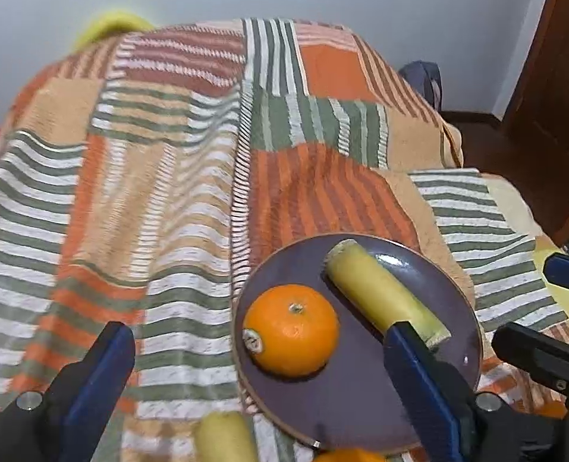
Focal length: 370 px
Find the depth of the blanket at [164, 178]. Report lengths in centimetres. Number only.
36.9
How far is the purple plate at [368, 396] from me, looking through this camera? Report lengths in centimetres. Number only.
23.3
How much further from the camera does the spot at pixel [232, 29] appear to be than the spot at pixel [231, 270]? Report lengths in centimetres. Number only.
27.7
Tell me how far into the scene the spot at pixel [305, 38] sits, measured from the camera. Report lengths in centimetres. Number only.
61.5
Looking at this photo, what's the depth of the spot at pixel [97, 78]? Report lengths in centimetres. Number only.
41.3
